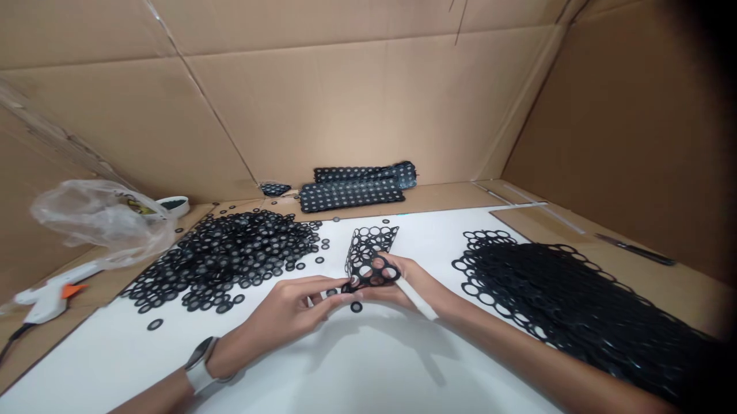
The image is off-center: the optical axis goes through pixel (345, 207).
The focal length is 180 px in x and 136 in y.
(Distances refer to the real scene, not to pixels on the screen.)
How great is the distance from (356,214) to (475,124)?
45.0cm

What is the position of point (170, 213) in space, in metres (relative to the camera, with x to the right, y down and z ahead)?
(-0.474, 0.023, 0.494)

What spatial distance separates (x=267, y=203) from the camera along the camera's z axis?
1.965 ft

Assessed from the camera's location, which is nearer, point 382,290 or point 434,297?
point 434,297

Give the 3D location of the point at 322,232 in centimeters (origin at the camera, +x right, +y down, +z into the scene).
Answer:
(-5.8, 8.3, 46.0)

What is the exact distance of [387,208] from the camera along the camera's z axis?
528mm

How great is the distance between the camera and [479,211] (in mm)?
497

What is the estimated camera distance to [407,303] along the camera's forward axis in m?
0.228

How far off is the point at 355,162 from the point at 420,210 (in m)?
0.269

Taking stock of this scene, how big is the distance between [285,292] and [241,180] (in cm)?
49.4

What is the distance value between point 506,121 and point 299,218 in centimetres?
64.8

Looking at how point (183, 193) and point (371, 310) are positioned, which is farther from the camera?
point (183, 193)

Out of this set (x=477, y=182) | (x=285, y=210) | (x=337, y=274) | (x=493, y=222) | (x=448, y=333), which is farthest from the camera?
(x=477, y=182)

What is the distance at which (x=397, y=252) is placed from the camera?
0.392 meters

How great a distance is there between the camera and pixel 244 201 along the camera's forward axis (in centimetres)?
60.6

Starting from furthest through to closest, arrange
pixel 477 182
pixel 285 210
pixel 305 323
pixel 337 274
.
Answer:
pixel 477 182, pixel 285 210, pixel 337 274, pixel 305 323

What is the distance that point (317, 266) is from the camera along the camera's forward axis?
36.8 cm

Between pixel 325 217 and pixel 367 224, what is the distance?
0.119 m

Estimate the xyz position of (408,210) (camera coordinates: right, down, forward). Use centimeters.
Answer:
(17.6, 1.0, 51.5)

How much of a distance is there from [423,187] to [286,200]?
0.460m

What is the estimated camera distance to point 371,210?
0.521 meters

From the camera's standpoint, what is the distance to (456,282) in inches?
12.55
